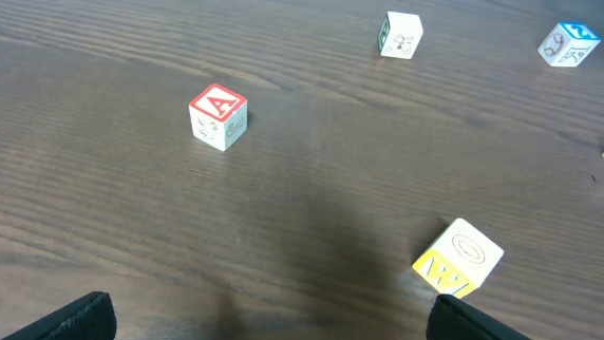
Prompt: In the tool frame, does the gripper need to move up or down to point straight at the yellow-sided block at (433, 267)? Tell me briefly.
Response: It's down in the gripper's frame.

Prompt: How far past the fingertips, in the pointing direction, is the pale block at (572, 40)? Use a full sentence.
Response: The along-axis distance from the fingertips to the pale block at (572, 40) works out to 27.9 centimetres.

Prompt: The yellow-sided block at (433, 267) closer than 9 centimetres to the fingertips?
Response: nope

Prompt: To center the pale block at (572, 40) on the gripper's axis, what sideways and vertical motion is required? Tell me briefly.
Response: Move the gripper 28.5 centimetres right and 5.8 centimetres up.

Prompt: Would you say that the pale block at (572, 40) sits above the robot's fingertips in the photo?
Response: Yep.

